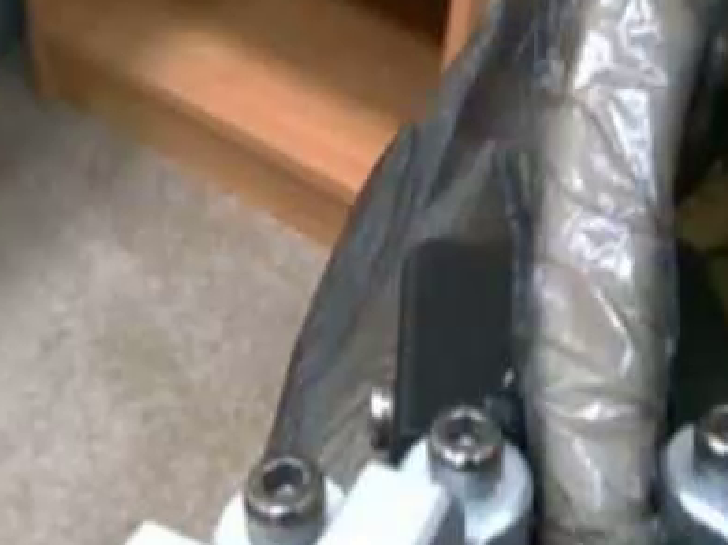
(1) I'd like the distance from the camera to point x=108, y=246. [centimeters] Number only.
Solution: 72
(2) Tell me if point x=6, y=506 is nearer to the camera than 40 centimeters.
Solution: no
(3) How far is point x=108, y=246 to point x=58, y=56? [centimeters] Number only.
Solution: 14
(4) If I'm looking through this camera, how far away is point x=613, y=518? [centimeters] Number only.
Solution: 10
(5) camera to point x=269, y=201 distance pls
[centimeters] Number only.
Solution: 75
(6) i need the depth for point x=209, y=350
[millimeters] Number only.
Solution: 673
